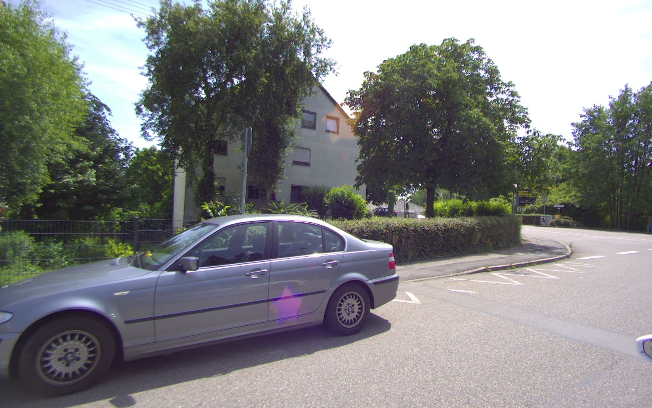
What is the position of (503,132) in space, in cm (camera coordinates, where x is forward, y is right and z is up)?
(1538, 804, 328)

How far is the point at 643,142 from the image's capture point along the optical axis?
34418mm

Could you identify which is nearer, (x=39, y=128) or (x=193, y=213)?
(x=39, y=128)

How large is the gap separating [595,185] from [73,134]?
4381cm

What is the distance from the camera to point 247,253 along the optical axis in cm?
463

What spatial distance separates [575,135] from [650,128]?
19.3ft

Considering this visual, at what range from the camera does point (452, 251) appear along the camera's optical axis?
34.4 ft

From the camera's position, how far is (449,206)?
2381cm

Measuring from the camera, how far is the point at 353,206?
69.9ft

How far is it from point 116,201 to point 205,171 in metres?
6.63

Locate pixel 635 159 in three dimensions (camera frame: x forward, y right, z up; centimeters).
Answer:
(3309, 3036, 447)

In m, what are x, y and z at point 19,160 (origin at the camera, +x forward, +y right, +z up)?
(8.76, -8.09, 1.15)

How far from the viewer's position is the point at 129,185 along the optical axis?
34.7 feet

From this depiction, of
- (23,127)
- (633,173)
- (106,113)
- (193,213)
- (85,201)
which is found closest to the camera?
(23,127)

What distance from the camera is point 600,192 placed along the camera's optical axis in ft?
111

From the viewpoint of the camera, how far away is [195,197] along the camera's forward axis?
1819cm

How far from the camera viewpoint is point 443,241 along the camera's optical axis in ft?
33.9

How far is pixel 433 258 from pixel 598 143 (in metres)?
35.0

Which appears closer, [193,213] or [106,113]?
[106,113]

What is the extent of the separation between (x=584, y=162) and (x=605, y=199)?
4305 mm

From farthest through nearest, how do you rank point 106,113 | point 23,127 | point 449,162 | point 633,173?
point 633,173 > point 449,162 > point 106,113 > point 23,127

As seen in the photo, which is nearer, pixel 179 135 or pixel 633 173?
pixel 179 135

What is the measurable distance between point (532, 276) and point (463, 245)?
136 inches
